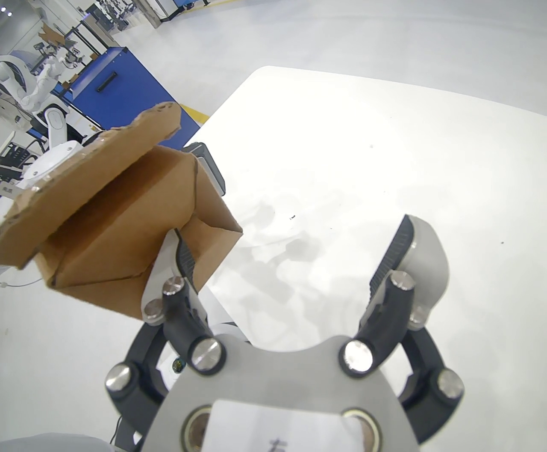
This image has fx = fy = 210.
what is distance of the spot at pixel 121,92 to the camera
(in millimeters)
1062 millimeters.
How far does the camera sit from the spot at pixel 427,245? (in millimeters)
78 millimeters.
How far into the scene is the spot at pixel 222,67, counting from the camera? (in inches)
95.9 inches.
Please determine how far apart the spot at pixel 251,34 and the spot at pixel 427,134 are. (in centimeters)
323.9 centimeters.
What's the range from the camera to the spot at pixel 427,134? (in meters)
0.375 meters.
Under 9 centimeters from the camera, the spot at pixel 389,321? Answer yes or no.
Yes.
